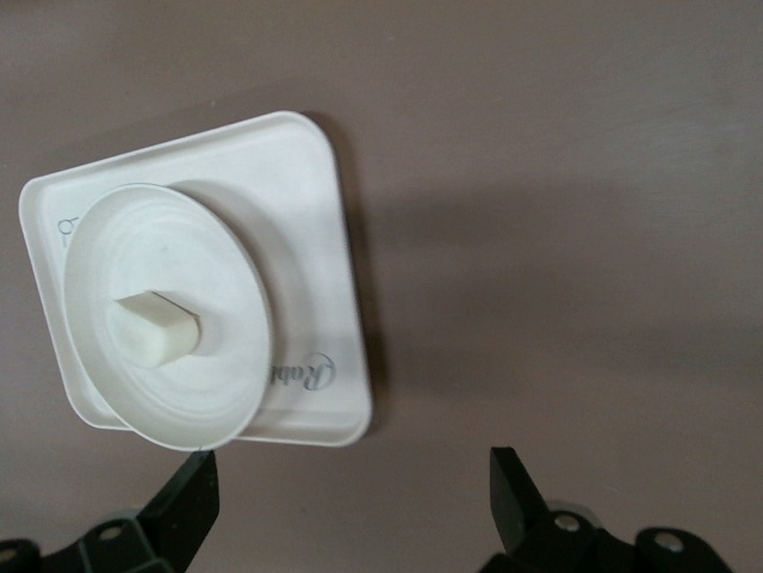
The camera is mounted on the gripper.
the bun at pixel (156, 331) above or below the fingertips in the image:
above
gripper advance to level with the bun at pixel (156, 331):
15.9 centimetres
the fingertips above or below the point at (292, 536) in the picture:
above
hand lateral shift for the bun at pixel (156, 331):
left 14.6 centimetres
